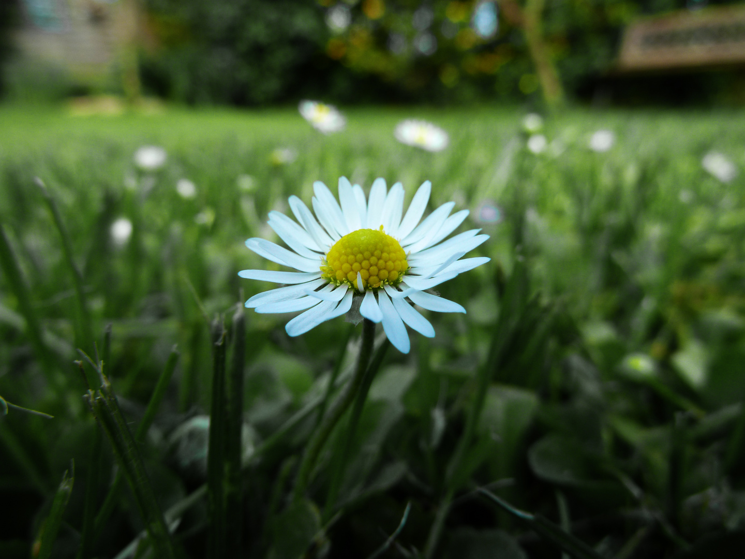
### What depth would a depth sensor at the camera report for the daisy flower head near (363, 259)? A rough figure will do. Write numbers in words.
Fifty-two millimetres

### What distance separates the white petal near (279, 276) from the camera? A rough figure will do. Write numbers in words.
Fifty-three millimetres

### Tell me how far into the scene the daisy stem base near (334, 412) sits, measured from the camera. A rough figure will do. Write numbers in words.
Fifty-three millimetres

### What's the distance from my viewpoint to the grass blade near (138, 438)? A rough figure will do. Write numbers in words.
Fifty-one millimetres

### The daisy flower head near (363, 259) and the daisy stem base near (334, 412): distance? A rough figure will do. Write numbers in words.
Fifteen millimetres

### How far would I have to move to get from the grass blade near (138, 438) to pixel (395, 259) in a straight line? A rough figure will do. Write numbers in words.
Twenty-eight millimetres

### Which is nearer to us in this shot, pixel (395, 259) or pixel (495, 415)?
Pixel (395, 259)

